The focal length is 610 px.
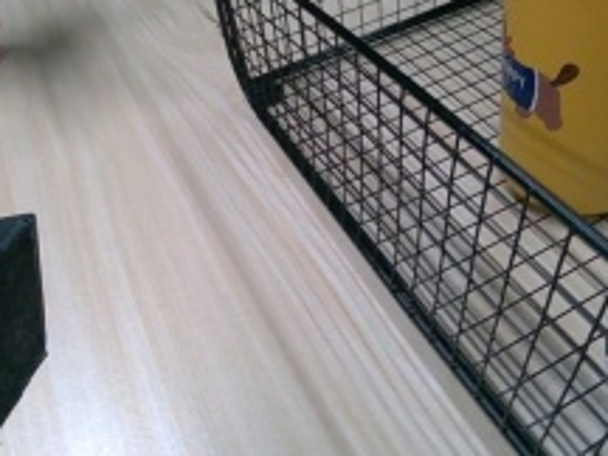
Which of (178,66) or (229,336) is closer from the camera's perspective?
(229,336)

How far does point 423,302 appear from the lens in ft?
0.795

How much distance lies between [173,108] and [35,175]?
0.284 feet

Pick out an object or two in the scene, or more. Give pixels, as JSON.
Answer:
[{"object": "basket wall", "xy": [372, 175]}]

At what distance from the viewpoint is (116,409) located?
23.0 centimetres

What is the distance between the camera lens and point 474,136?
6.10 inches

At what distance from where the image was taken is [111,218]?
0.298 m

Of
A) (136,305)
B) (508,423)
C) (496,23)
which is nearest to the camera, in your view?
(508,423)

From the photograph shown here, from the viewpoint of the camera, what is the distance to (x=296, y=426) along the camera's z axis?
220 millimetres

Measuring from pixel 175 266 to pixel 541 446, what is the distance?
0.521 ft

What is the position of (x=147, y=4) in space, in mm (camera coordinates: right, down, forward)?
(-118, -169, 446)

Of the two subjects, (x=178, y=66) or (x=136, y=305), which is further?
(x=178, y=66)

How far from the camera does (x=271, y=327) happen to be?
24.8 centimetres

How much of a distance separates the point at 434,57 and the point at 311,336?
0.622 ft

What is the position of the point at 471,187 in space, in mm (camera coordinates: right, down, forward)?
(76, -19, 284)

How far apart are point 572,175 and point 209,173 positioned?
16.8 cm

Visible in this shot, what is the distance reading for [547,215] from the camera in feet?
0.870

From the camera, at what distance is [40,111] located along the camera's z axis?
0.366m
